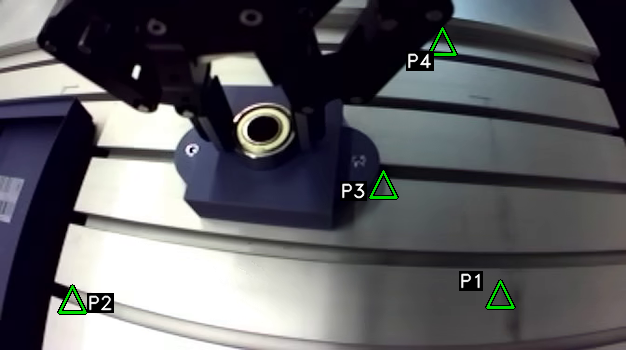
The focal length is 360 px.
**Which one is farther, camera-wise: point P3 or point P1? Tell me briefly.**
Point P3 lies farther out.

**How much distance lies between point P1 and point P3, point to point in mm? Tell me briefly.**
Close to 89 millimetres.

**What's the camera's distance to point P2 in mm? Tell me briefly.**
The depth is 172 millimetres.

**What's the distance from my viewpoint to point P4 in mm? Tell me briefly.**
Around 252 millimetres.

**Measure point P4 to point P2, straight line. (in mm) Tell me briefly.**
Approximately 318 millimetres.

